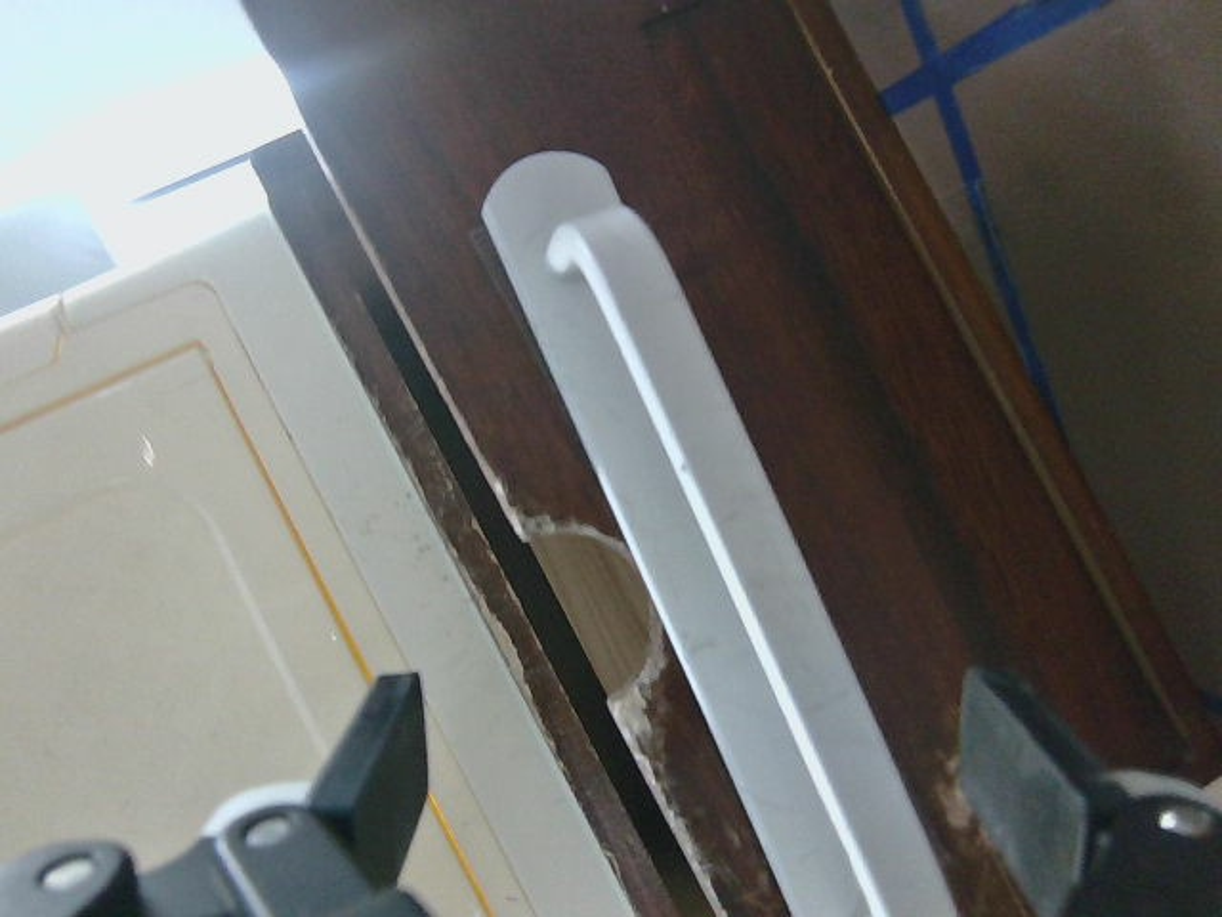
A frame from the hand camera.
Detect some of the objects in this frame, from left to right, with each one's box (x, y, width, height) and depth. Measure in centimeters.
- white cabinet door: [0, 168, 630, 747]; 27.3 cm
- brown wooden door: [246, 0, 974, 915]; 29.4 cm
- white door handle: [483, 153, 472, 764]; 16.0 cm
- blue tape: [882, 0, 227, 115]; 28.9 cm

